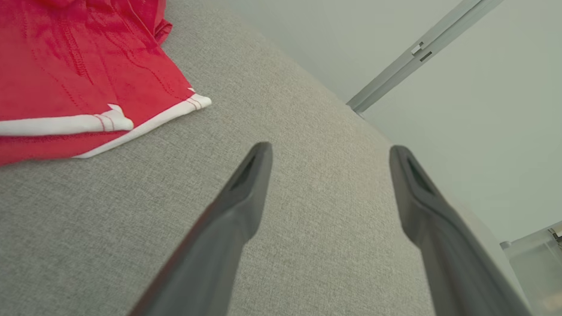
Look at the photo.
Estimate depth: the garment seen at <37, 40>. Measure in centimetres.
approximately 19.1 cm
At what distance from the camera does pixel <557, 59> appear? Measure in centimetres.
approximately 61.9 cm
I'd like to know the distance between pixel <357, 118> and the garment seen at <37, 40>. Measure in centimetres.
approximately 39.9 cm
Which one is deeper in the image, pixel <512, 139> or pixel <304, 33>?
pixel <512, 139>
